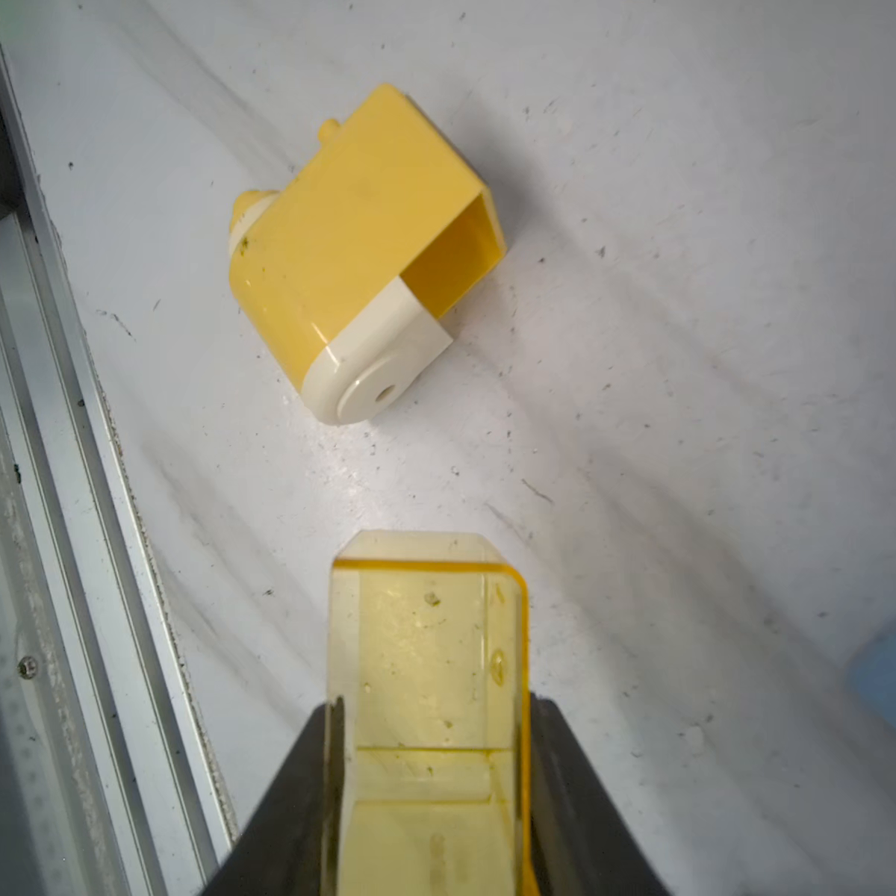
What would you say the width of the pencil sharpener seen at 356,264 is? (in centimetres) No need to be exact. 8
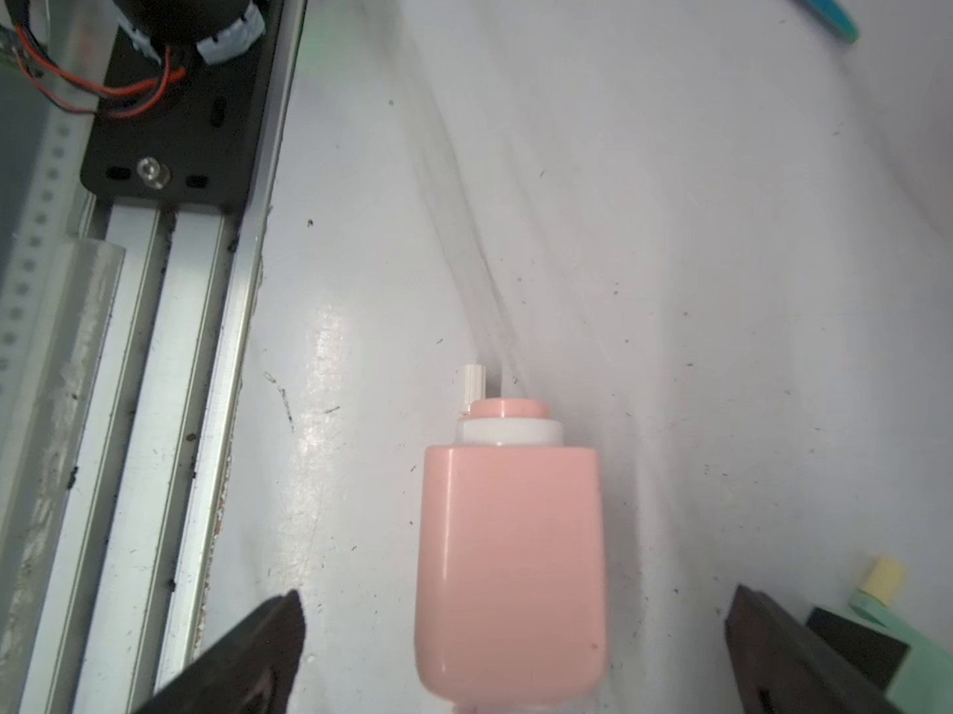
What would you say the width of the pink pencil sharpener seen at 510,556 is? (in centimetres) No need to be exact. 5
